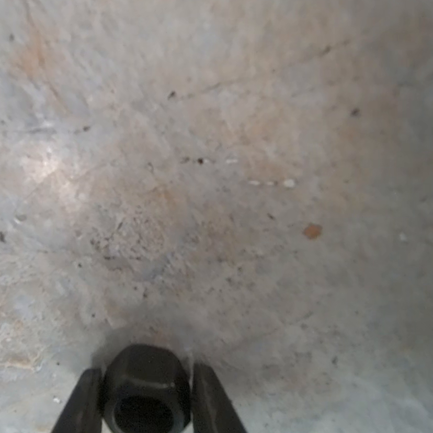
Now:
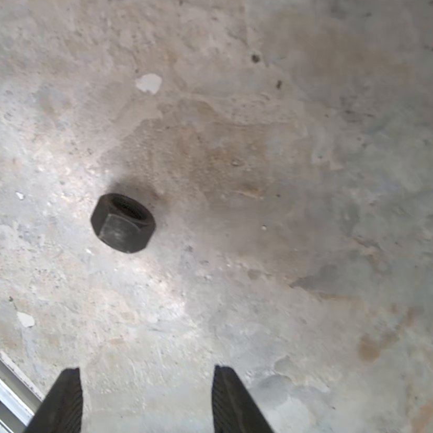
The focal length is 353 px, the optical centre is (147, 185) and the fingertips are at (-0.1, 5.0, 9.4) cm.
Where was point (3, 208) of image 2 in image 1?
out of view
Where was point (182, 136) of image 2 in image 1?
out of view
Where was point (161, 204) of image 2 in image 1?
out of view
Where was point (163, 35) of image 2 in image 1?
out of view
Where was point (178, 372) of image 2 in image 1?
out of view
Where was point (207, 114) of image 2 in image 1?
out of view
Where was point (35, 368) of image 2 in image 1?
out of view
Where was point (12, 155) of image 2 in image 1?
out of view
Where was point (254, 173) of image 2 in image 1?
[17, 342]
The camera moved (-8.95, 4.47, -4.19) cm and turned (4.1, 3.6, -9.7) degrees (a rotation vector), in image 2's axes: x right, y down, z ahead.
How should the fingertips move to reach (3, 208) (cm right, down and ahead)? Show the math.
Same point in image 1: out of view, so can't triangulate
Estimated depth ≈ 14.7 cm
Right of the camera = (x − centre x) × depth / focal length = (3 − 147) × 14.7 / 353 = -6.0 cm
Down from the camera = (y − centre y) × depth / focal length = (208 − 185) × 14.7 / 353 = 1.0 cm
Offset = (right, down, depth) − fingertips = (-6.0, 1.0, 14.7) − (-0.1, 5.0, 9.4) = (-5.9, -4.0, 5.3) cm
Between the fingers? no
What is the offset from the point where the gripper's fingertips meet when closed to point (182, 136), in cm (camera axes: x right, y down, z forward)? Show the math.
Same point in image 1: out of view, so can't triangulate
Estimated depth ≈ 13.3 cm
Right of the camera = (x − centre x) × depth / focal length = (182 − 147) × 13.3 / 353 = 1.3 cm
Down from the camera = (y − centre y) × depth / focal length = (136 − 185) × 13.3 / 353 = -1.8 cm
Offset = (right, down, depth) − fingertips = (1.3, -1.8, 13.3) − (-0.1, 5.0, 9.4) = (1.4, -6.8, 3.9) cm
Between the fingers? no
